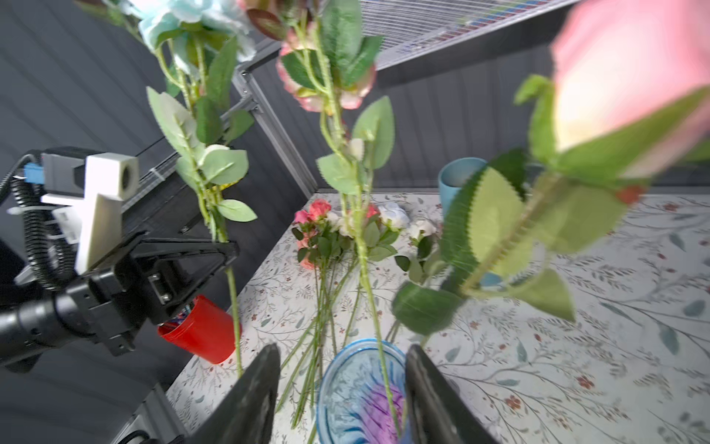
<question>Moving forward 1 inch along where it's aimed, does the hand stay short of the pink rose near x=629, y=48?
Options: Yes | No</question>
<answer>No</answer>
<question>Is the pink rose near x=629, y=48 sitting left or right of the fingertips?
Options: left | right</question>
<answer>right</answer>
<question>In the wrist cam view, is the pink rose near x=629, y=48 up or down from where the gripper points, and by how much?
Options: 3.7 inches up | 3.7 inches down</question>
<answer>3.7 inches up</answer>
